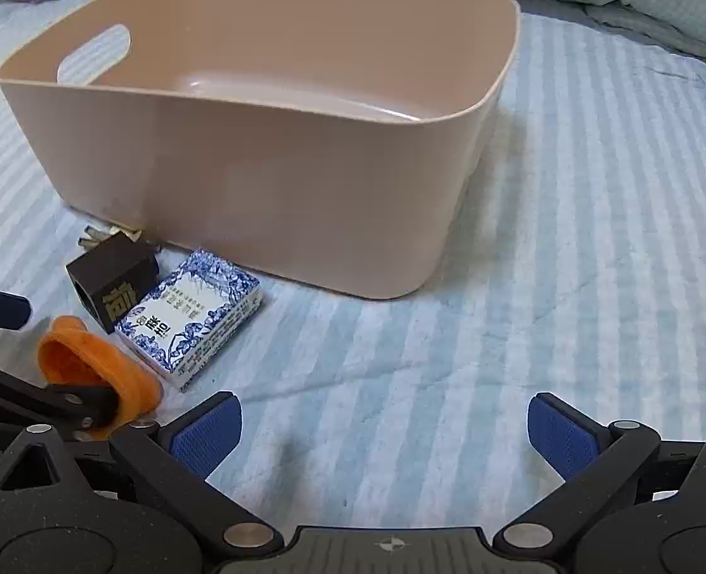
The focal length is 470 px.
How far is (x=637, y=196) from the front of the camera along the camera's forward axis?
286 millimetres

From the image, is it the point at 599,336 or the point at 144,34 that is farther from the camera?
the point at 144,34

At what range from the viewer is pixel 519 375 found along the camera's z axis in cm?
21.0

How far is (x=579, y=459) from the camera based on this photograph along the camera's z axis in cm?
9.9

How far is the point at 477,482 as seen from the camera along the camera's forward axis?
18.1 centimetres

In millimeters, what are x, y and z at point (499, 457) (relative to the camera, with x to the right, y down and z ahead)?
(62, 73, 187)

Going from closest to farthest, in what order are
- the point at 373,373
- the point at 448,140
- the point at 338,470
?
the point at 448,140, the point at 338,470, the point at 373,373

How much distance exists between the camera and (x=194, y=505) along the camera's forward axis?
0.214 ft

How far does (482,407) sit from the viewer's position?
201mm

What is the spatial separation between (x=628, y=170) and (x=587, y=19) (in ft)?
1.213

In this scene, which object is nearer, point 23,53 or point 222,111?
point 222,111

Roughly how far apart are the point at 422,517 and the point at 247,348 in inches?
4.36

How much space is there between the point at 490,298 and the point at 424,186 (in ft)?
0.287

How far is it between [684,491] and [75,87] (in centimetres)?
24.7

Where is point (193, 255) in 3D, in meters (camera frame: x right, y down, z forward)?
(-0.083, -0.016, 0.237)

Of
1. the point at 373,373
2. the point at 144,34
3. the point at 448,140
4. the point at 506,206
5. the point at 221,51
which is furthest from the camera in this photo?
the point at 221,51

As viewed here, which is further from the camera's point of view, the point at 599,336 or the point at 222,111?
the point at 599,336

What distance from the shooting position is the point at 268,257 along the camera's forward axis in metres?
0.232

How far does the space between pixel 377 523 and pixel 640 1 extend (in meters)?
0.660

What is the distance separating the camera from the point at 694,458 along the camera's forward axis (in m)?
0.073

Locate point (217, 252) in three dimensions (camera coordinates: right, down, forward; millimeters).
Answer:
(-72, -18, 246)

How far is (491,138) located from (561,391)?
0.644 feet

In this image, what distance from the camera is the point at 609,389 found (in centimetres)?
20.2
